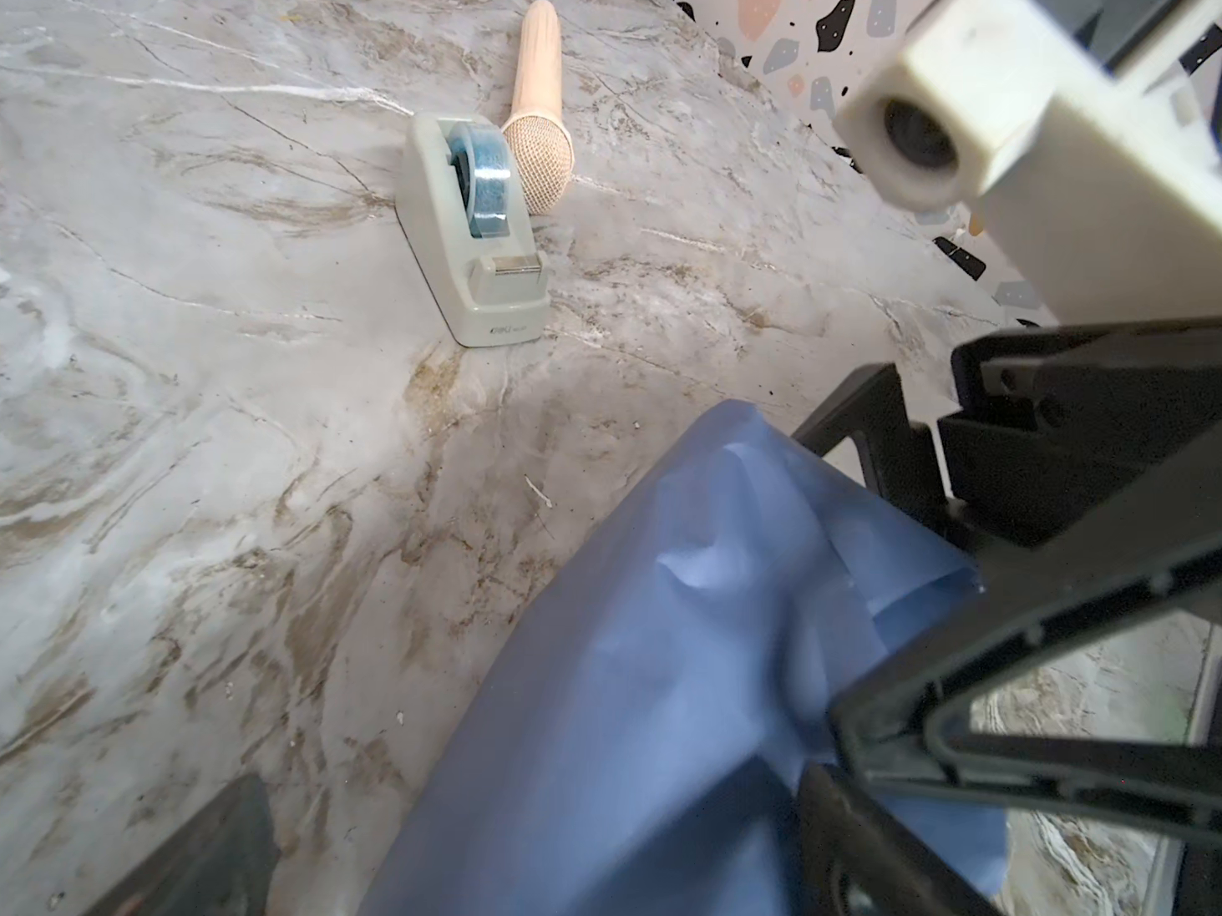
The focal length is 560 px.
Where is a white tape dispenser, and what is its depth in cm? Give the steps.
Location: (468, 228)
Edges: (411, 246), (527, 211)
Size in the image = √((527 - 411)² + (246 - 211)²) = 121 px
Actual size ≈ 6.5 cm
Depth = focal length × actual size / size in the image = 560 × 6.5 / 121 = 30.1 cm
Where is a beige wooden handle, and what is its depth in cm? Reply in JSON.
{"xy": [540, 27], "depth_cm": 42.4}
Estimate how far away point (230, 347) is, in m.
0.26
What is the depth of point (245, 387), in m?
0.25
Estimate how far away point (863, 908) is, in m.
0.08
